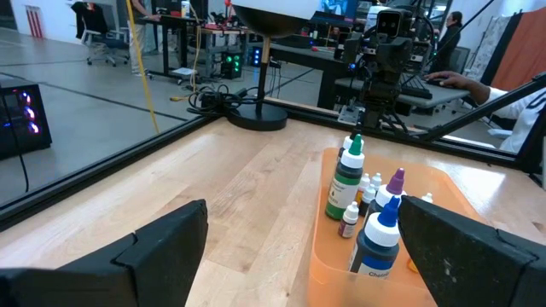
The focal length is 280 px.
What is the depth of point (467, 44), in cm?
471.1
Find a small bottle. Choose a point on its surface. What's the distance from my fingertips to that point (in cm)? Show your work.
Where the fingertips would meet: pixel (300, 204), depth: about 11.0 cm
Small bottle: pixel (347, 224), depth: about 34.3 cm
Forward = object depth - fingertip depth = 34.3 - 11.0 = 23.3 cm
Right of the fingertips: about 8.0 cm
Down from the fingertips: about 6.6 cm
Distance = sqrt(forward^2 + right^2 + down^2) = sqrt(23.3^2 + 8.0^2 + 6.6^2) = 25.5 cm
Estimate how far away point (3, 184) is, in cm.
157.5
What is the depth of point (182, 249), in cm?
8.3
